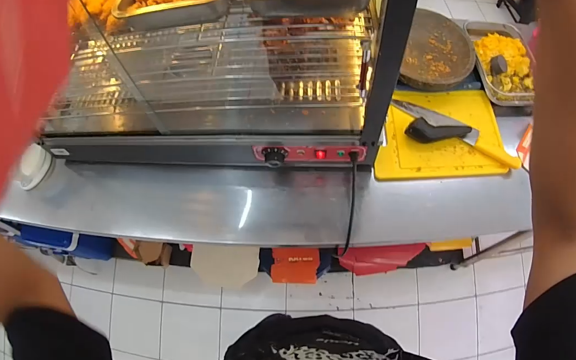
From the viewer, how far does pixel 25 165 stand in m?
0.799

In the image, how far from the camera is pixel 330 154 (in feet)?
2.340

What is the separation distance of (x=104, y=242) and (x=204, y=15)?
1.244m

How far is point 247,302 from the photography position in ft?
4.806

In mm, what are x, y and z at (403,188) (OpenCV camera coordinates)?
(265, 22, 745)

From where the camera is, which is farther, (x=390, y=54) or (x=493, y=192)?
(x=493, y=192)

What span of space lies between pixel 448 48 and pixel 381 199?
1.560 ft

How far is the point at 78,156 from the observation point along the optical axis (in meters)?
0.836

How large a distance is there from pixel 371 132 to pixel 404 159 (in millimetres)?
190

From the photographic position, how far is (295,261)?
1.287 metres

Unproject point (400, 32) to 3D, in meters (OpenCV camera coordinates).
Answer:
(0.144, -0.184, 0.382)

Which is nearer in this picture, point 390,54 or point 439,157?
point 390,54

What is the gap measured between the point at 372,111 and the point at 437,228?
36.5 centimetres

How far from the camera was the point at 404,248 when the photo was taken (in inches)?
41.18

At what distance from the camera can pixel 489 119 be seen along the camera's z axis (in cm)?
76.2

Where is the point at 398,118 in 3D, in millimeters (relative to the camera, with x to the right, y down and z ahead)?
(275, -150, 797)

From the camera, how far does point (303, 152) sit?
2.337ft

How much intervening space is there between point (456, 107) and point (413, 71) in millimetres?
152

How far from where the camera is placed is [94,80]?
80.7cm

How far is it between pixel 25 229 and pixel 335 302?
1.404 m
